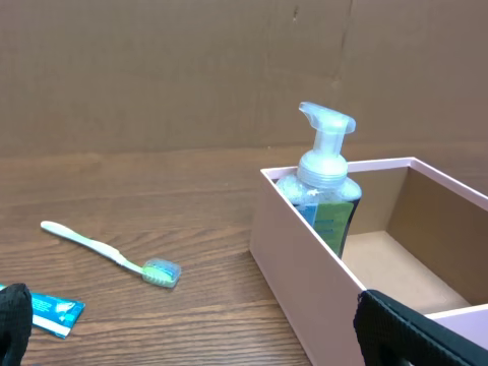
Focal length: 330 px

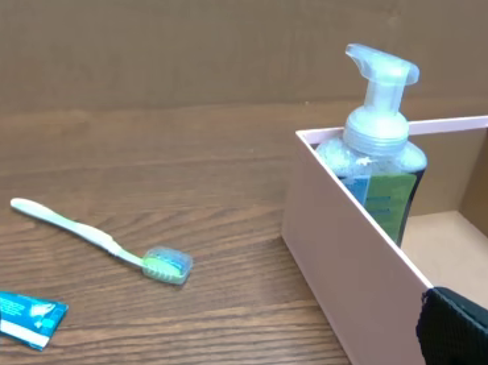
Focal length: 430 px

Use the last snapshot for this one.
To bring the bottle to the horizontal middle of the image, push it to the left.
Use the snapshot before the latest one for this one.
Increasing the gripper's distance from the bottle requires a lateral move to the left.
